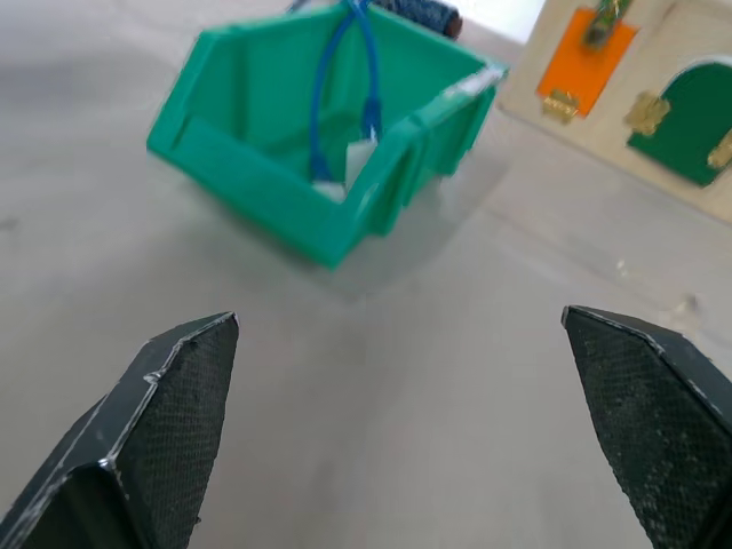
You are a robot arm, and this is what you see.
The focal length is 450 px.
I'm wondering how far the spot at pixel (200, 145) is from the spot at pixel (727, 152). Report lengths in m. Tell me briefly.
Roughly 0.382 m in a straight line.
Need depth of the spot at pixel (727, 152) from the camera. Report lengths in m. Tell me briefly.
Roughly 0.342 m from the viewpoint.
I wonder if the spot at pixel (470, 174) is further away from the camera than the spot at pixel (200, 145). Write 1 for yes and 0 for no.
1
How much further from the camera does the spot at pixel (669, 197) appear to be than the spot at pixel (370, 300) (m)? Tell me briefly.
Something like 0.158 m.
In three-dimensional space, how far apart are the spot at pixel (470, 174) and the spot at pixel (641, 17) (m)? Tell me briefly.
Best guess: 0.176 m.
